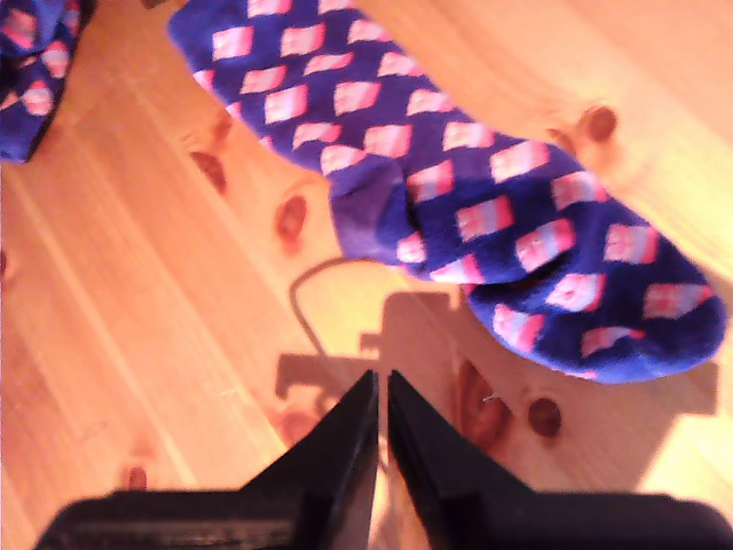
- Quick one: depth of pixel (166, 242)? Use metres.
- 0.282 m.
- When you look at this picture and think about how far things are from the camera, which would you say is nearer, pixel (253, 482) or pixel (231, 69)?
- Pixel (253, 482).
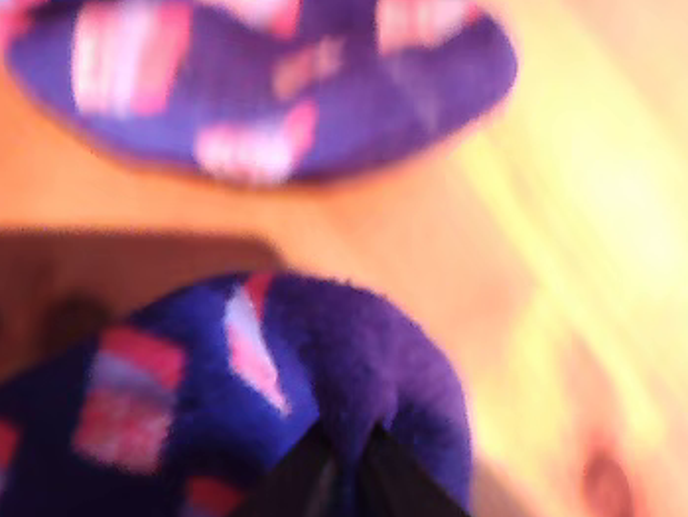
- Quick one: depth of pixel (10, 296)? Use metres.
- 0.162 m.
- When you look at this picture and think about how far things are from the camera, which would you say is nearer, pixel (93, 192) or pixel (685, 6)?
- Pixel (93, 192).
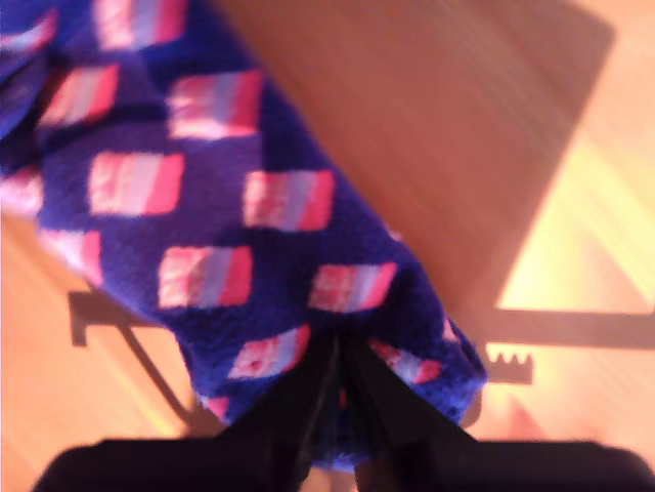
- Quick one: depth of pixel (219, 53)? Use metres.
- 0.128 m.
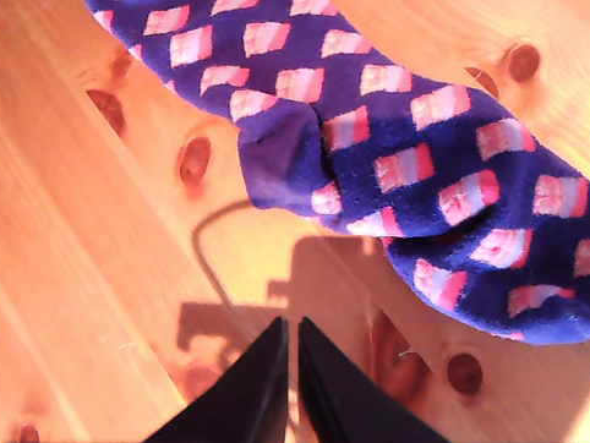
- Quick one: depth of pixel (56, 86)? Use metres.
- 0.290 m.
